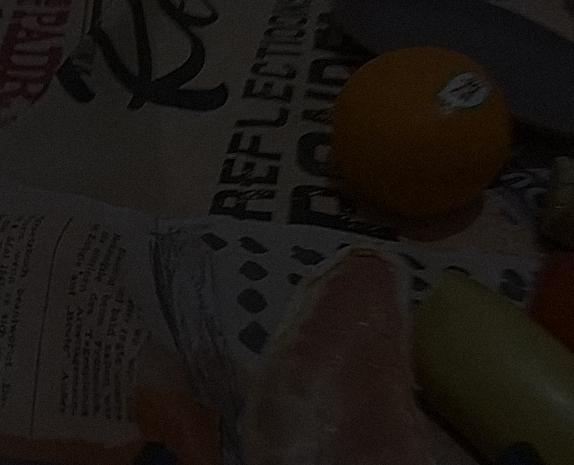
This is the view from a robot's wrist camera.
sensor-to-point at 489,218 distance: 7.6 in
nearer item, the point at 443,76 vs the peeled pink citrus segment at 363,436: the peeled pink citrus segment at 363,436
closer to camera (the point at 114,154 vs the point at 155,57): the point at 114,154
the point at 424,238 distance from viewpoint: 7.2 in
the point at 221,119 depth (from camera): 8.7 in
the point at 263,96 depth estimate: 9.1 in
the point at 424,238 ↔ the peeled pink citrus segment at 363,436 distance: 3.9 in
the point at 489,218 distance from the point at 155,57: 7.3 in
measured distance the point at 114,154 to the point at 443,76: 5.2 in
